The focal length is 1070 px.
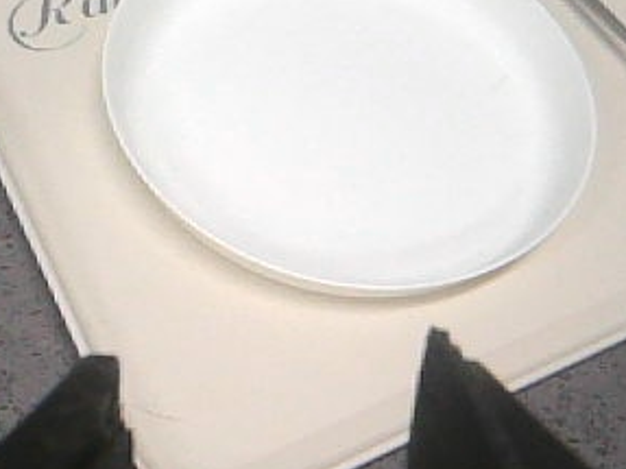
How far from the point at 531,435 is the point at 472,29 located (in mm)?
352

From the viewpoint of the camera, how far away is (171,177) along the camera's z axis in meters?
0.370

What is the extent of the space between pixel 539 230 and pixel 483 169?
0.036 m

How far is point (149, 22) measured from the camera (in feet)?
1.324

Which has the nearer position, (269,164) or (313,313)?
(313,313)

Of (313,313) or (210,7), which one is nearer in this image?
(313,313)

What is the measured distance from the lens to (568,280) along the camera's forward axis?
37.8 centimetres

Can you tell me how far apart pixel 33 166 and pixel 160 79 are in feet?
0.193

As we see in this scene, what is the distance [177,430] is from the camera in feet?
1.067

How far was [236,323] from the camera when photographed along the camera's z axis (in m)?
0.348

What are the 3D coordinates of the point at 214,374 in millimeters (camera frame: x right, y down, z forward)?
(-31, 44, 337)

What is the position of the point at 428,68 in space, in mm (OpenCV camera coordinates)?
(46, -65, 420)

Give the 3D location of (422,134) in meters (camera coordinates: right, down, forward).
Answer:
(0.041, -0.038, 0.401)

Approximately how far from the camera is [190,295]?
1.153 feet

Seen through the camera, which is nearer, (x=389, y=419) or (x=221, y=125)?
(x=389, y=419)

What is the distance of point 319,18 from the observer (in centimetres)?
42.7

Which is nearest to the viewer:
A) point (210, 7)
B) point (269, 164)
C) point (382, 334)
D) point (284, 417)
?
point (284, 417)

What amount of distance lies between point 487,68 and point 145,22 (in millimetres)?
136

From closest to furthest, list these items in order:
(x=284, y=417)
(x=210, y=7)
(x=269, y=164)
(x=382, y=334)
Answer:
(x=284, y=417), (x=382, y=334), (x=269, y=164), (x=210, y=7)

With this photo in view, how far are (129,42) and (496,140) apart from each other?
0.142 meters

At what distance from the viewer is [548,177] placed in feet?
1.286

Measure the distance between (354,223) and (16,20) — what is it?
0.504 feet

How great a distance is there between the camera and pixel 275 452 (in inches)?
12.84
